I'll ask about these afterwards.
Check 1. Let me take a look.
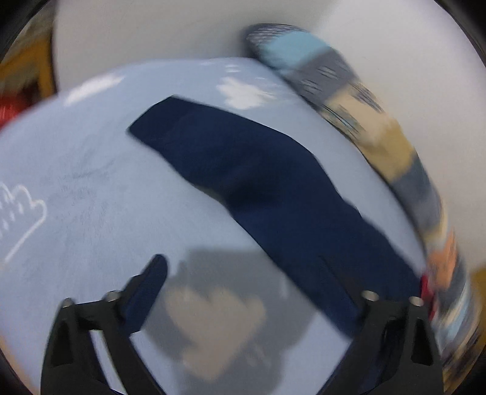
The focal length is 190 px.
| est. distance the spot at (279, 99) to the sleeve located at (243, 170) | 28.7 centimetres |
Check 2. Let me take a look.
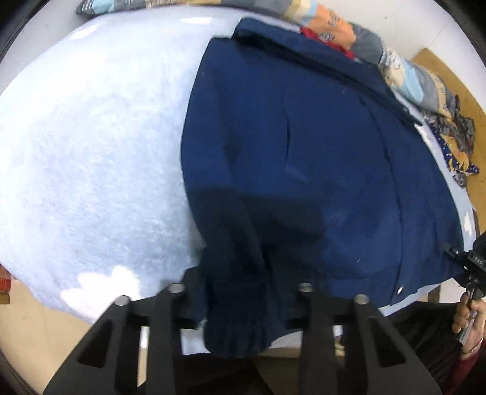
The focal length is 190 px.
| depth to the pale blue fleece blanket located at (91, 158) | 12.0 centimetres |
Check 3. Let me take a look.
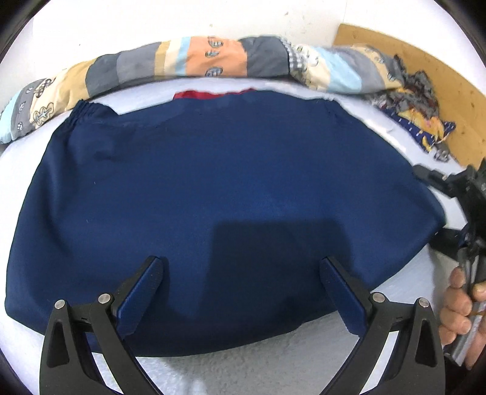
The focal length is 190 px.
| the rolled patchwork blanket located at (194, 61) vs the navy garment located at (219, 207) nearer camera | The navy garment |
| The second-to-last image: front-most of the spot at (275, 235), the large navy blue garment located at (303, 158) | The spot at (275, 235) |
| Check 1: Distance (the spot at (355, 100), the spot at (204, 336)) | 55.7 centimetres |
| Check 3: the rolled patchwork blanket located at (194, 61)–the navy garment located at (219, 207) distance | 47.2 centimetres |
